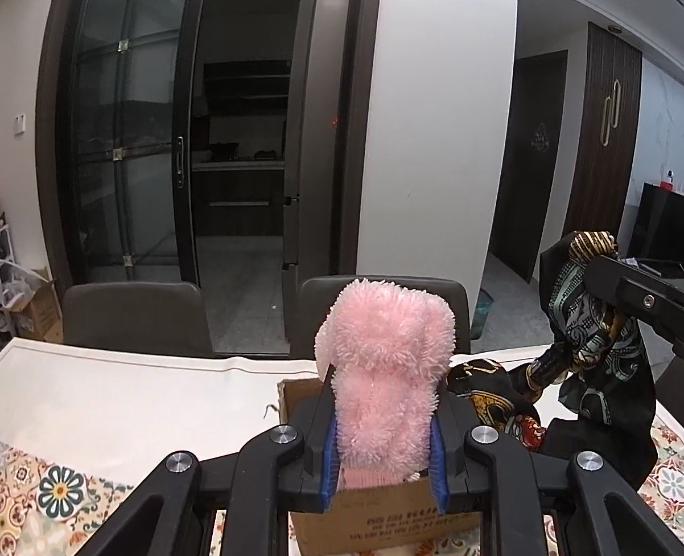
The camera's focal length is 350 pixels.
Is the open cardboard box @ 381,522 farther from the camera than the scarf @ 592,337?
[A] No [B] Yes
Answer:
[B]
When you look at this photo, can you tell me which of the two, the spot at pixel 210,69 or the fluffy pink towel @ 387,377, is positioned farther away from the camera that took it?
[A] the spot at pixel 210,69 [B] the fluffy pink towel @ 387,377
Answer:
[A]
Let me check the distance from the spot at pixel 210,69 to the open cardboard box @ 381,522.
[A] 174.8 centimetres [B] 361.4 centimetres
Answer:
[B]
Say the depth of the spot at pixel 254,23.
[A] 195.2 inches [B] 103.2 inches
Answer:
[B]
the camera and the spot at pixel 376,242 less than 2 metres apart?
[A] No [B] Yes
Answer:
[B]
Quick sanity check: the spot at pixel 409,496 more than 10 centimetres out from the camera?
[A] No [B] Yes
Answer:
[B]
